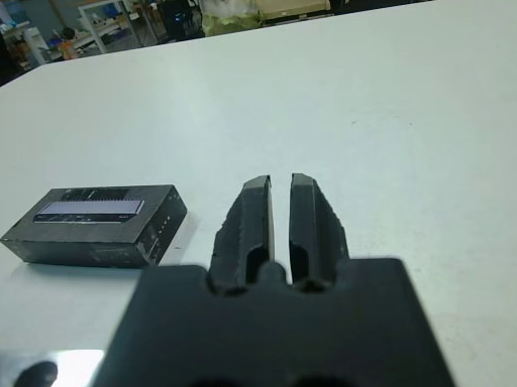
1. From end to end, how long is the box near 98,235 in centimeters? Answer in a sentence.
It measures roughly 12.4 centimeters.
